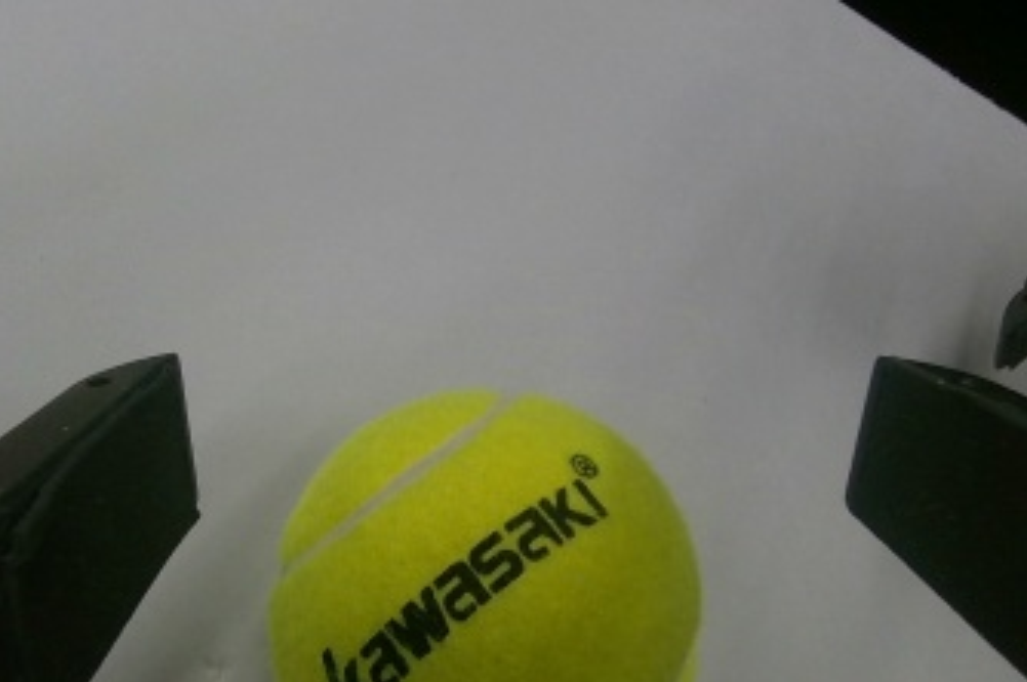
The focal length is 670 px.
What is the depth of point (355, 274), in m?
0.171
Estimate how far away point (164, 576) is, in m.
0.126
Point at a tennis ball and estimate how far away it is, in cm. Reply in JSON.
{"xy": [487, 597], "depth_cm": 7.6}
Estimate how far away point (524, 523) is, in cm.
8.0
